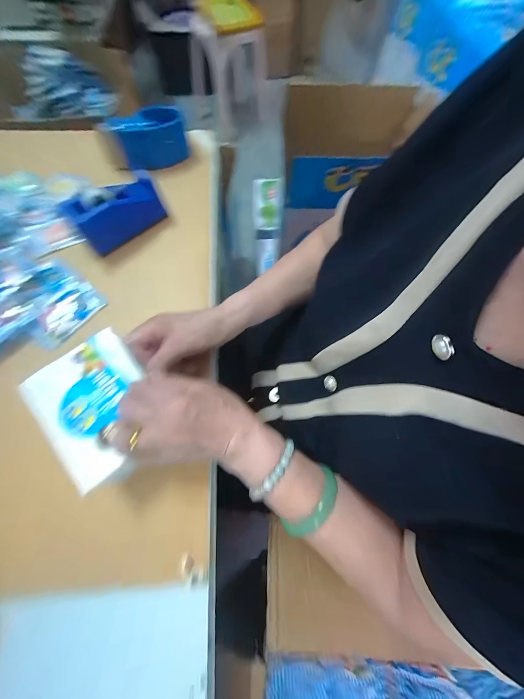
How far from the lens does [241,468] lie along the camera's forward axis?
25.4 cm

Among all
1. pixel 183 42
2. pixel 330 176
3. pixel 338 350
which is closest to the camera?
pixel 338 350

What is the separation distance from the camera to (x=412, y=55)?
2.209 feet

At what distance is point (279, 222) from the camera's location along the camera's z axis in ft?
3.17

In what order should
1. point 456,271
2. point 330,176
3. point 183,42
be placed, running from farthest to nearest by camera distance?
point 183,42
point 330,176
point 456,271

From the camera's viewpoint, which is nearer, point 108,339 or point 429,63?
point 108,339

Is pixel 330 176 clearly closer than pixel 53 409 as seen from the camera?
No

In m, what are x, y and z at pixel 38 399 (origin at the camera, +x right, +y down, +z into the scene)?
(-0.232, 0.052, 0.260)

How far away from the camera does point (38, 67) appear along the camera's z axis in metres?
0.85

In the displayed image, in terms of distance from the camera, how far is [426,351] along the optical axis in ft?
0.60

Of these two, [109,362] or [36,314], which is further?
[36,314]

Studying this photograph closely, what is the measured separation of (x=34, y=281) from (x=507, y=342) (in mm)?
552

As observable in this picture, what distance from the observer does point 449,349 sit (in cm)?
16.3

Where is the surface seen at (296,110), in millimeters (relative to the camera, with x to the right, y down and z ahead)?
(77, -526, 548)

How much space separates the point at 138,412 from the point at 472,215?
294mm

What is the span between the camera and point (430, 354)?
18.1 cm

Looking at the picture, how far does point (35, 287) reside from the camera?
0.38 meters

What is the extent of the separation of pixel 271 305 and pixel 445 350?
216 millimetres

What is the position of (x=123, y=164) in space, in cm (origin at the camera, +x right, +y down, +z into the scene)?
(-27.3, -36.5, 49.2)

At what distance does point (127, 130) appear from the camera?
441mm

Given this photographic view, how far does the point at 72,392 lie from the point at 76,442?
5.4 cm

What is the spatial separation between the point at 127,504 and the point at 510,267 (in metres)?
0.40

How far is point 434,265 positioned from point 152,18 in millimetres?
2232
